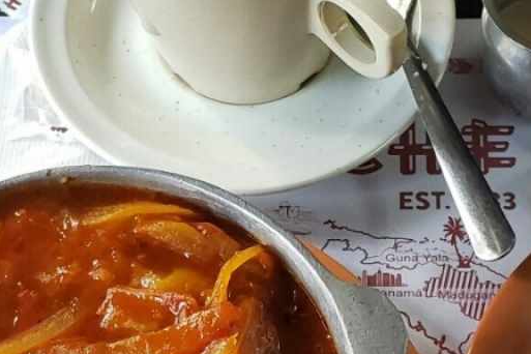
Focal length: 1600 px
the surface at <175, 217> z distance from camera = 0.49 meters
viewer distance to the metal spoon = 0.57 meters
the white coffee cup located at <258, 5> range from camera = 0.53 meters
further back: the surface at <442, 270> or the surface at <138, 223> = the surface at <442, 270>
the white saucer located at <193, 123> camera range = 0.58 meters
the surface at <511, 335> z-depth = 0.56 meters
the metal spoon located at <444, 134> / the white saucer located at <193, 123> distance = 0.09 meters
